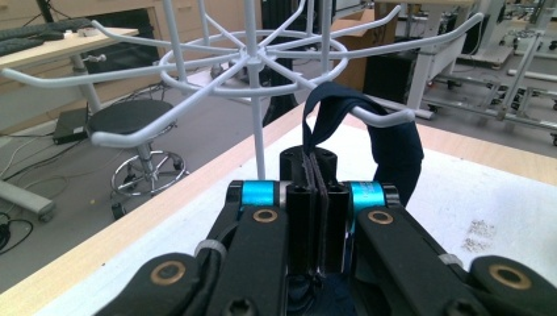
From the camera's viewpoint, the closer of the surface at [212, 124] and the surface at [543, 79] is the surface at [212, 124].
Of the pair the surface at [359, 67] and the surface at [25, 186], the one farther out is the surface at [359, 67].
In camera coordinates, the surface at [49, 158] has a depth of 1.64 metres.
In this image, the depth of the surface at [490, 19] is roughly 2.76 metres.
